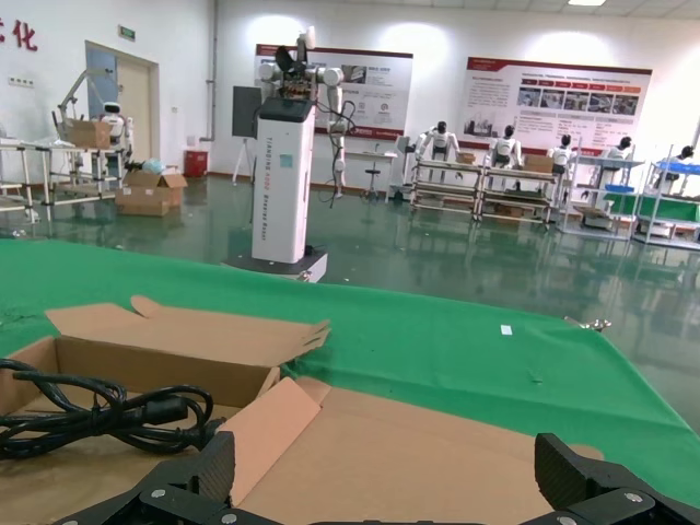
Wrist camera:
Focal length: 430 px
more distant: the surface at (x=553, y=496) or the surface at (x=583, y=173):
the surface at (x=583, y=173)
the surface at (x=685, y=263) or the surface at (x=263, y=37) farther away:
the surface at (x=263, y=37)
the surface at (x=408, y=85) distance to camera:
6.3 m
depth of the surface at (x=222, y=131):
7.0 m
